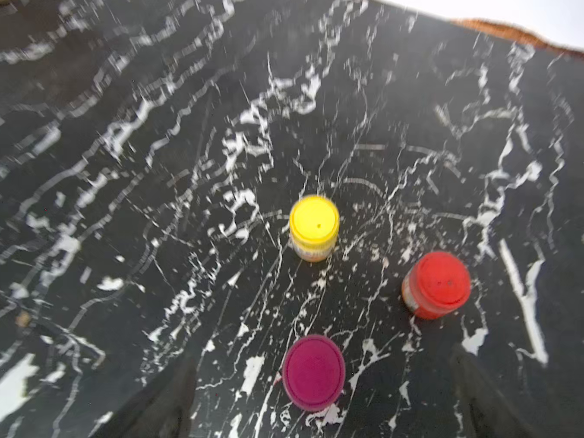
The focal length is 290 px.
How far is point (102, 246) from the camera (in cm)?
20.9
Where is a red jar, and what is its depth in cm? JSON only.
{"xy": [435, 284], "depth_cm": 17.4}
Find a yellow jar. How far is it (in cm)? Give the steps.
Location: (313, 228)
Edges: (288, 228), (339, 228)
Span in the image = 339 - 288 = 51 px
True span ≈ 3.2 cm
Distance = focal length · true span / span in the image = 290 · 3.2 / 51 = 18.2 cm
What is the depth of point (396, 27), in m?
0.350
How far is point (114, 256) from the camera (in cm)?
20.6
